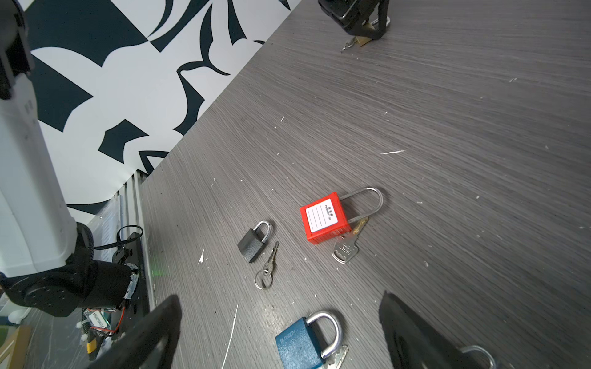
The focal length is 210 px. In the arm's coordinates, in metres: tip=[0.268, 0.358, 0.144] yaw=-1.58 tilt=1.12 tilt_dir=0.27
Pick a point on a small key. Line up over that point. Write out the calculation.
Small key: pixel (345, 251)
Where the gripper would land: (350, 317)
Error right in the picture ≈ 0.007 m, after correcting for the viewing angle (in raw pixels, the point is left of the landing spot)
Error up in the picture ≈ 0.054 m
Picture right, in the arm's axes = (cos(yaw), sin(yaw)) = (cos(-1.58), sin(-1.58)) = (-0.009, -1.000)
Picture up, in the arm's axes = (-sin(yaw), cos(yaw)) = (1.000, -0.009)
Move = error right × picture right + error up × picture up = 0.007 × (-0.009, -1.000) + 0.054 × (1.000, -0.009) = (0.054, -0.007) m
Target = tip + move = (0.268, 0.358) + (0.054, -0.007) = (0.322, 0.351) m
Length of the move = √(0.054² + (-0.007)²) = 0.054 m
Lined up before the move (within 0.02 m)? 0.054 ≥ 0.02, so no
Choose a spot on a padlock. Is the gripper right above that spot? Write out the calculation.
Padlock: pixel (298, 345)
Where the gripper would land: (350, 317)
Error right in the picture ≈ -0.047 m
Error up in the picture ≈ -0.019 m
Picture right, in the arm's axes = (cos(yaw), sin(yaw)) = (cos(-1.58), sin(-1.58)) = (-0.009, -1.000)
Picture up, in the arm's axes = (-sin(yaw), cos(yaw)) = (1.000, -0.009)
Move = error right × picture right + error up × picture up = -0.047 × (-0.009, -1.000) + (-0.019) × (1.000, -0.009) = (-0.019, 0.047) m
Target = tip + move = (0.268, 0.358) + (-0.019, 0.047) = (0.249, 0.405) m
Length of the move = √((-0.019)² + 0.047²) = 0.051 m
Lined up (within 0.02 m)? 0.051 ≥ 0.02, so no
